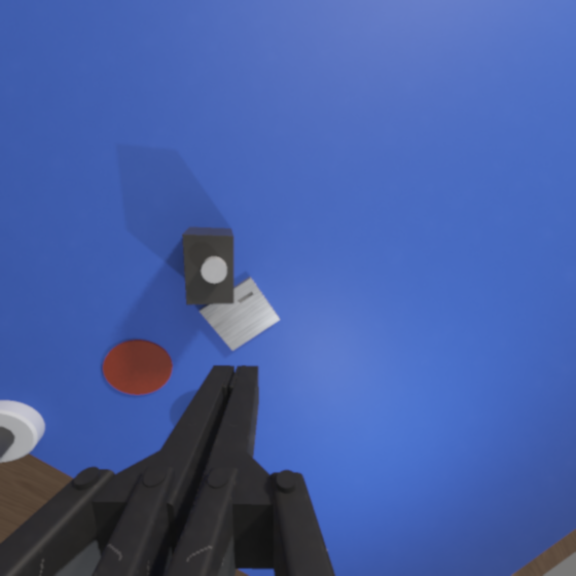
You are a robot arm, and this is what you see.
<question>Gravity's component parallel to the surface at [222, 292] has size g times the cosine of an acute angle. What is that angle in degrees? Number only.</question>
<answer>90</answer>
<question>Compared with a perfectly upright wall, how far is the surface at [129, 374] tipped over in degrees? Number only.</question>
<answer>90</answer>
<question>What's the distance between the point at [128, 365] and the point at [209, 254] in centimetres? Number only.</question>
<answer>23</answer>
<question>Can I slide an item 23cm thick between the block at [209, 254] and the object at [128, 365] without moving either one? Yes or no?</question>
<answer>No.</answer>
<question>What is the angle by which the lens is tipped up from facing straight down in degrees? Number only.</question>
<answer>23</answer>
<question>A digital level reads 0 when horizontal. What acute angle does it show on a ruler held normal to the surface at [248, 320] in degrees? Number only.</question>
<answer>90</answer>
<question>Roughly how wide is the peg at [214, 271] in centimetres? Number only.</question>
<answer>3</answer>
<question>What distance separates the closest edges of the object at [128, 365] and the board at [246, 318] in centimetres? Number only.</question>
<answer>8</answer>
